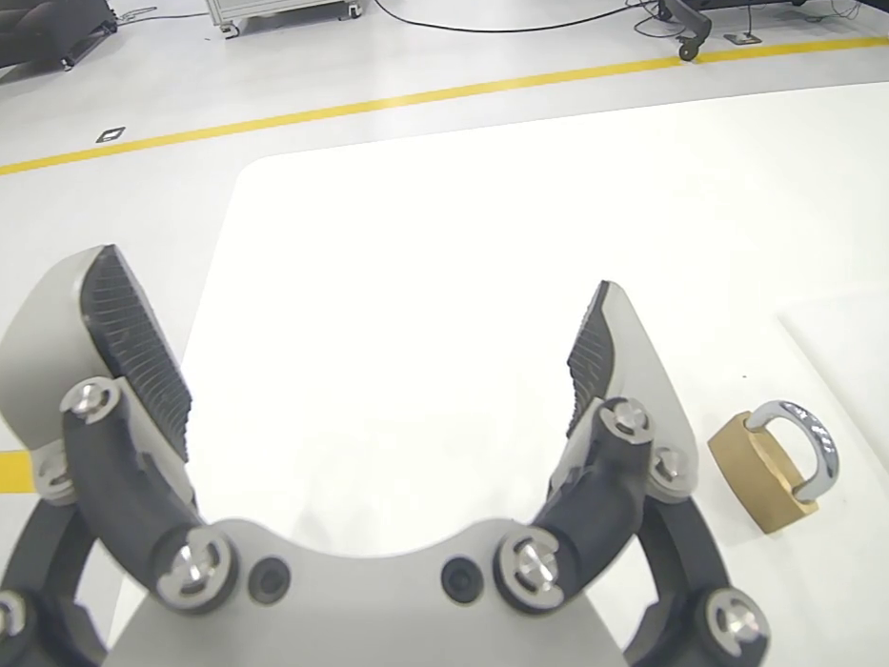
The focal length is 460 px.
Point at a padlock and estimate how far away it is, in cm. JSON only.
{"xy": [752, 459], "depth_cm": 19.2}
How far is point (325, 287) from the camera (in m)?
0.334
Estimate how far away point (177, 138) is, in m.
2.084
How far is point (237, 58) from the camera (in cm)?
267.5
